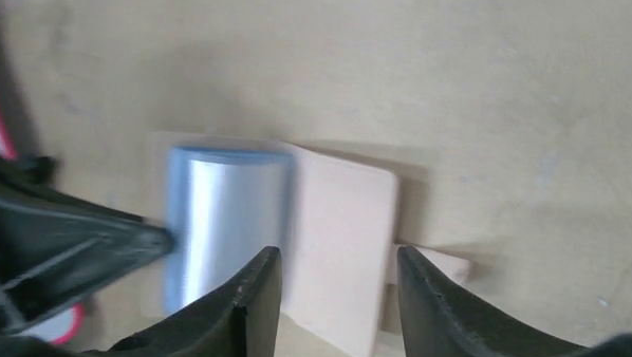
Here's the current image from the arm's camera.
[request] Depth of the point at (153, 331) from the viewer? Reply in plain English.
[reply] The depth of the point at (153, 331) is 82 mm.
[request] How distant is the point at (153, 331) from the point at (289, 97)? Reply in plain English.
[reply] The real-world distance between the point at (289, 97) and the point at (153, 331) is approximately 201 mm.
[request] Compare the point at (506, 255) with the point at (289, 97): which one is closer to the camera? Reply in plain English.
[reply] Measured from the camera, the closer of the point at (506, 255) and the point at (289, 97) is the point at (506, 255).
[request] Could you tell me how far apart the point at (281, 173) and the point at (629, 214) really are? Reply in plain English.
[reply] The straight-line distance between the point at (281, 173) and the point at (629, 214) is 171 mm.
